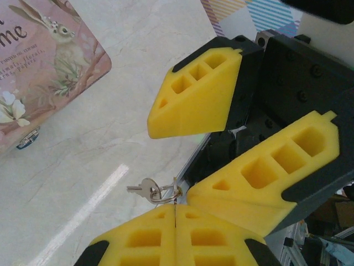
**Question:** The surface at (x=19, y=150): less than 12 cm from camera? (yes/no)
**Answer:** no

